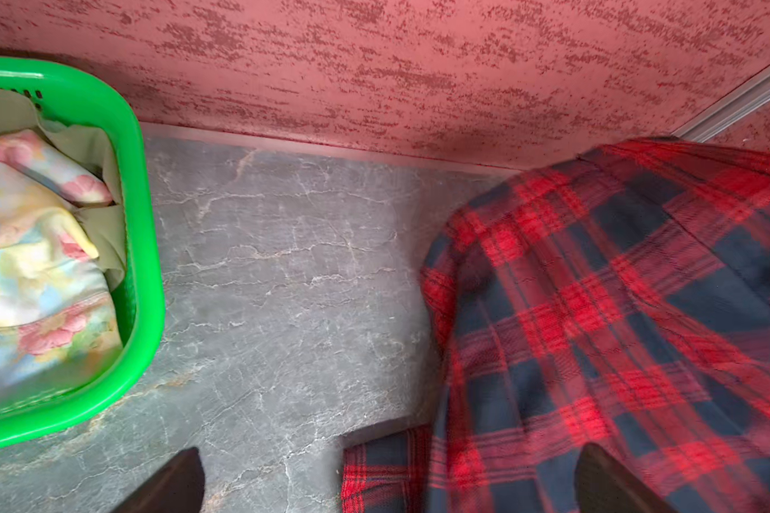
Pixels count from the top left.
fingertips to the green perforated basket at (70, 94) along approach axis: 27 cm
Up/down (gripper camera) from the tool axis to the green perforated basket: up
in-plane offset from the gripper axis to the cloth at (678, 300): right 22 cm and down 7 cm
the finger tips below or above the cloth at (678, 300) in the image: below
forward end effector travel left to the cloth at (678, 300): 17 cm
